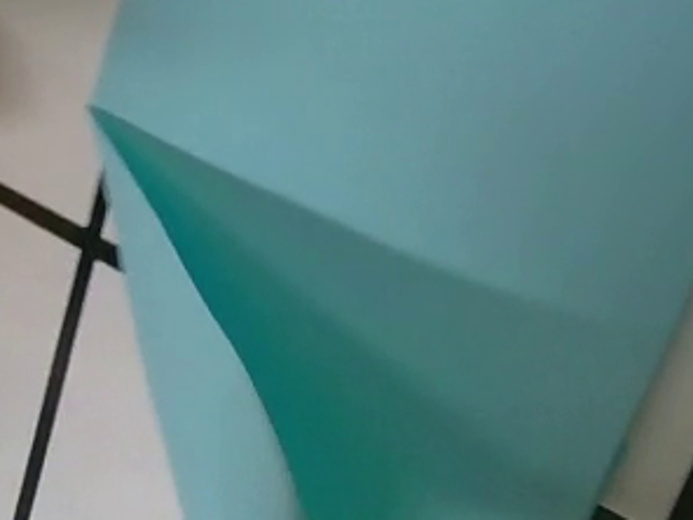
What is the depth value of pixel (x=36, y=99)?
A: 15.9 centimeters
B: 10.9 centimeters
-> A
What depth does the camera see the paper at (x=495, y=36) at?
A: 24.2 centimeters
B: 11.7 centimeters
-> B
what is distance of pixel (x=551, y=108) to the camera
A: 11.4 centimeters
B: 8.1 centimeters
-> A
